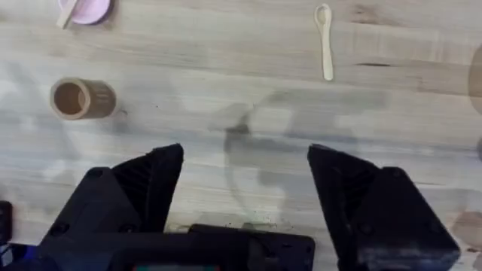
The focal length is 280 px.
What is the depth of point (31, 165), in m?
0.444
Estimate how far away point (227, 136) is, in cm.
42.9
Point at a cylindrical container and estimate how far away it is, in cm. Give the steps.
Location: (83, 98)
Opposite edges: (83, 79), (83, 118)
Size in pixels = 118 - 79 = 39 px
Physical size ≈ 5.3 cm
Distance from the camera = focal length * physical size / size in pixels = 280 * 5.3 / 39 = 38.1 cm
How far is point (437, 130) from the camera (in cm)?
41.7
